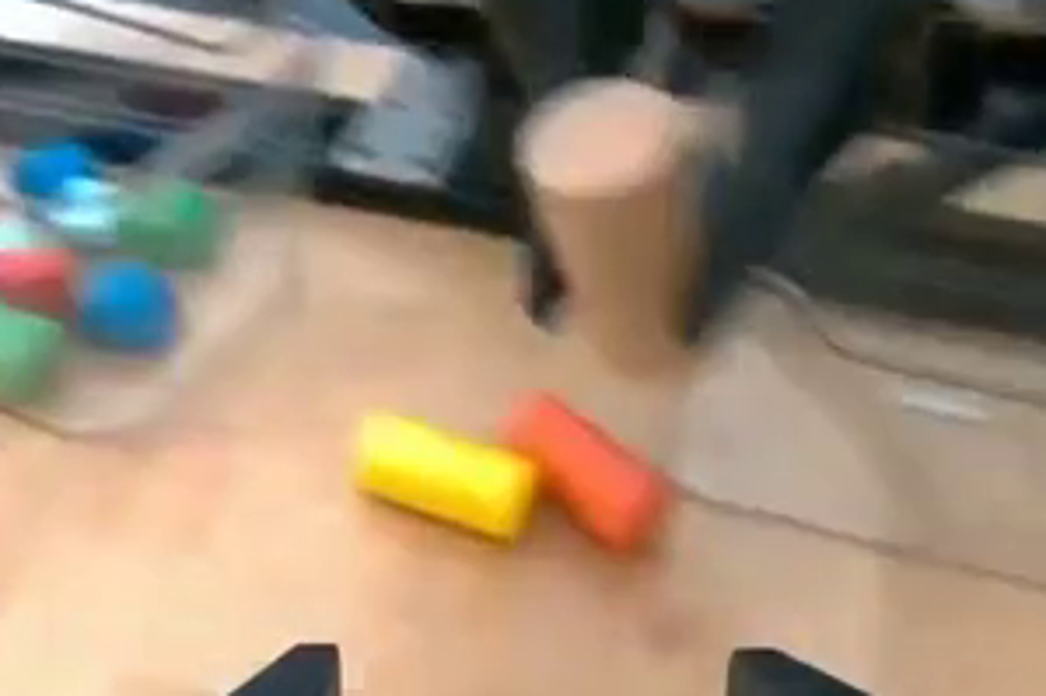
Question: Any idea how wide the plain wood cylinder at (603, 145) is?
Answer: About 1.2 inches across.

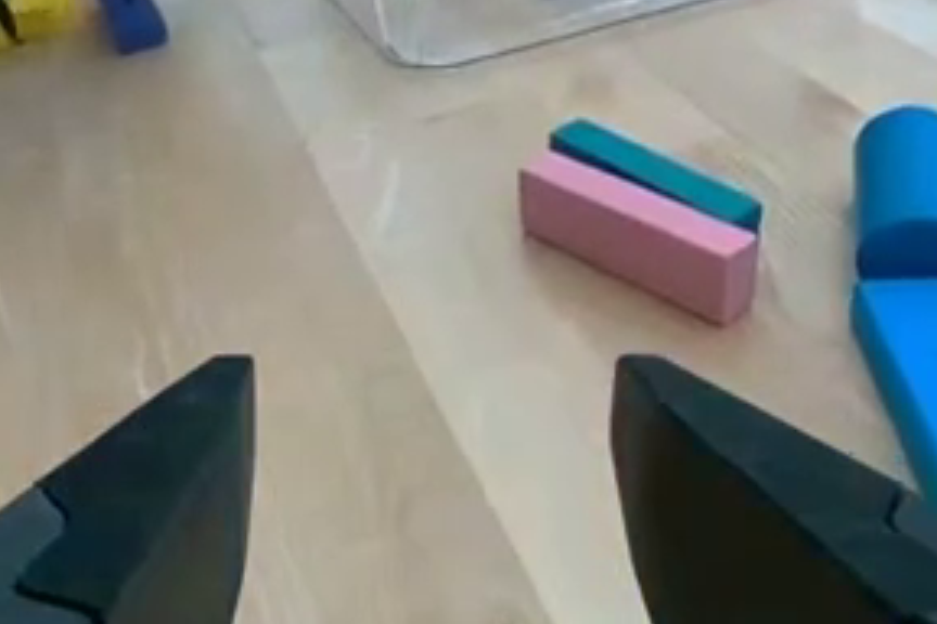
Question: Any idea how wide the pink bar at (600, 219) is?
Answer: About 1.0 inches across.

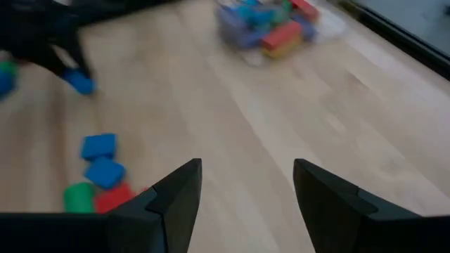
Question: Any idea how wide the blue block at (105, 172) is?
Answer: About 1.2 inches across.

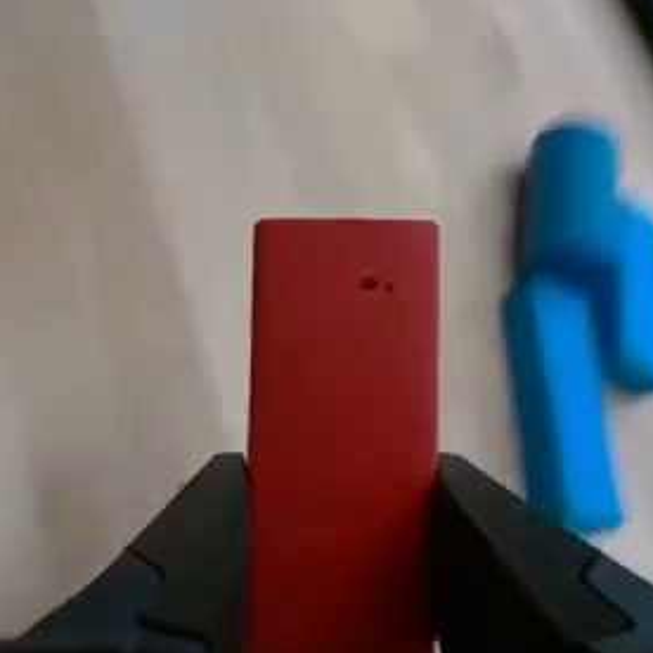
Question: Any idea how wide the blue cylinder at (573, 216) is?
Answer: About 1.2 inches across.

